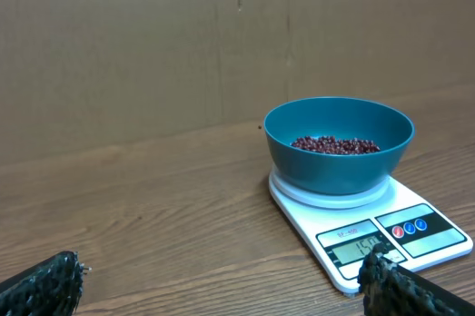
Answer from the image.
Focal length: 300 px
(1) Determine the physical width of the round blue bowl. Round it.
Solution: Just about 14 centimetres.
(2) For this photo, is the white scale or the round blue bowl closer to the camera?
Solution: The white scale is the nearer one.
